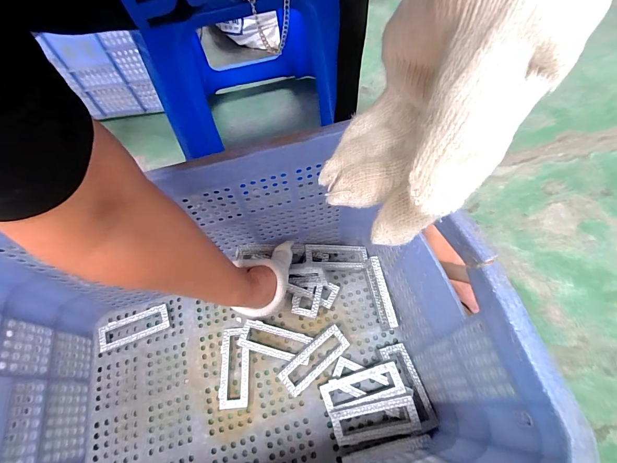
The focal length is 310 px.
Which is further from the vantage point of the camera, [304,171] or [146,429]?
[146,429]

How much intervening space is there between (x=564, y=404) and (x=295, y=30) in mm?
839

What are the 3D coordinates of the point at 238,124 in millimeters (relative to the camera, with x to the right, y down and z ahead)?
(-174, -264, 763)

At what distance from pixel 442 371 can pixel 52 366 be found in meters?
0.515

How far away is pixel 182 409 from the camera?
46.2 cm

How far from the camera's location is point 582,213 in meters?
0.584

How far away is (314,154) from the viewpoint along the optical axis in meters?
0.354

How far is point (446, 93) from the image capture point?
0.363 feet

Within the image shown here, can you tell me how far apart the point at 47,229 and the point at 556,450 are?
1.128 ft

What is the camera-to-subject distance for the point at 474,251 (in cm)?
25.9

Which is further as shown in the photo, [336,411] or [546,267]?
[546,267]

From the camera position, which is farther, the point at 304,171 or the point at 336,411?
the point at 336,411

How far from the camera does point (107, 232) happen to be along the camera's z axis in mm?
206

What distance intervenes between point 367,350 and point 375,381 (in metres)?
0.045

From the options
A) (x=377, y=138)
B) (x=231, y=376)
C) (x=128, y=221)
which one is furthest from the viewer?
(x=231, y=376)

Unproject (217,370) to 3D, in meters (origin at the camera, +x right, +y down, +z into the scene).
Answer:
(-0.144, 0.220, 0.489)

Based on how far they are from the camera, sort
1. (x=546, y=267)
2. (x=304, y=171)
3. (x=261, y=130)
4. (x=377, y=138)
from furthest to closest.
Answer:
(x=261, y=130)
(x=546, y=267)
(x=304, y=171)
(x=377, y=138)

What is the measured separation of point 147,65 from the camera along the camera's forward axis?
438 millimetres

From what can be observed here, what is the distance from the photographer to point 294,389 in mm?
447

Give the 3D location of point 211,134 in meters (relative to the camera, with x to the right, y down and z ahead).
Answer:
(-0.162, -0.161, 0.512)

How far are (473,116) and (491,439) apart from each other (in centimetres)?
31.3

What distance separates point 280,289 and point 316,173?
16.8 cm

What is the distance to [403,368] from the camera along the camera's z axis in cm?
45.8
